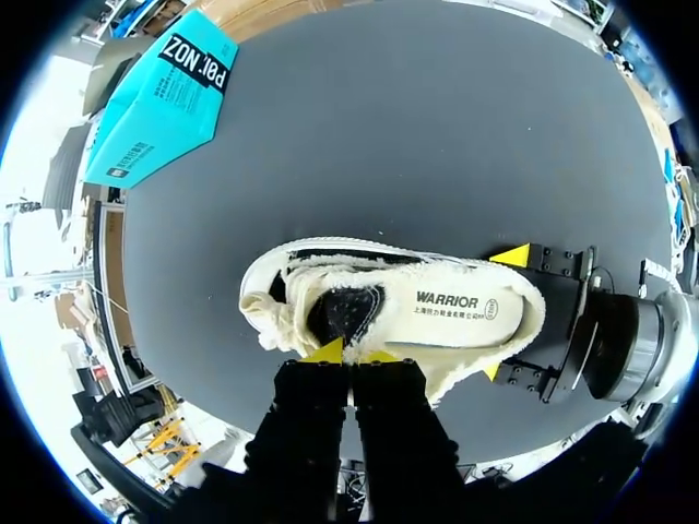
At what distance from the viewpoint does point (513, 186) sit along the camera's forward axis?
17.4 centimetres

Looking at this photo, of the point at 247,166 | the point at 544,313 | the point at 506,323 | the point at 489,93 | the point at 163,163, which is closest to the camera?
the point at 544,313

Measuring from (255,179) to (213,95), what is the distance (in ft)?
0.59

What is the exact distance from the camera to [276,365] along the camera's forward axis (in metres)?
0.24

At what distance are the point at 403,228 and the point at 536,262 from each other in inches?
4.77

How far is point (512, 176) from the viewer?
0.17 metres

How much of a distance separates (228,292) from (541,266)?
323mm

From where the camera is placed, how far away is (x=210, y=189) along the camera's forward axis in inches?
10.20

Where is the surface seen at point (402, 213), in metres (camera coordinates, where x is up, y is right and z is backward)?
(0.039, 0.045, -0.202)

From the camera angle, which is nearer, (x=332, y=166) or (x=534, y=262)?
(x=534, y=262)

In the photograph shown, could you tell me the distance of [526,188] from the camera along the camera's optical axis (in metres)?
0.17

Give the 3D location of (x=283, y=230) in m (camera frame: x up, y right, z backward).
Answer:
(0.027, -0.071, -0.231)

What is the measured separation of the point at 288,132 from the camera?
22.9 cm

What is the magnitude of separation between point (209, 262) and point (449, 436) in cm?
37.0

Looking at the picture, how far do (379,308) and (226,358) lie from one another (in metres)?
0.24

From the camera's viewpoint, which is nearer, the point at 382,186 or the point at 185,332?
the point at 382,186

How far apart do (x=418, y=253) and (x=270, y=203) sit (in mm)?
161

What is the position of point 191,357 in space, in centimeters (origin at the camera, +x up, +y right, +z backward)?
(-16.5, -26.3, -28.5)

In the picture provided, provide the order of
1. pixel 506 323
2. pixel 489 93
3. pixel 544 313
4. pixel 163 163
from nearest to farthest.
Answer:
pixel 544 313 → pixel 506 323 → pixel 489 93 → pixel 163 163

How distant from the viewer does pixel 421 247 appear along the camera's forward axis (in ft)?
0.65

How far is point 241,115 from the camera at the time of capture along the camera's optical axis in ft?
0.81

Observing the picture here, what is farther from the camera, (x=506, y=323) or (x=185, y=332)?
(x=185, y=332)

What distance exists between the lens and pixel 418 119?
0.637 feet
